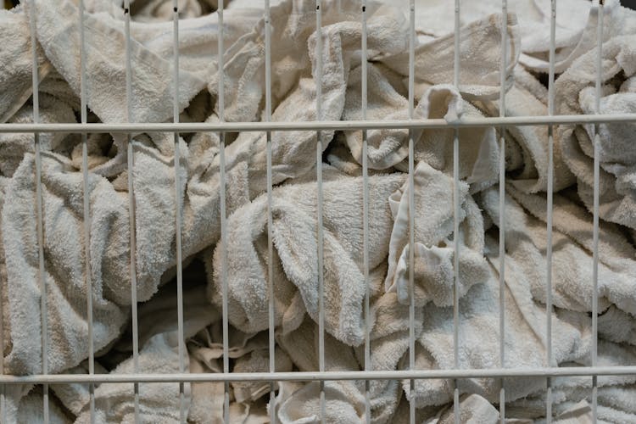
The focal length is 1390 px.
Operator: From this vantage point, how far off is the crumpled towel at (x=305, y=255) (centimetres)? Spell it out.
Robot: one hundred forty-seven centimetres
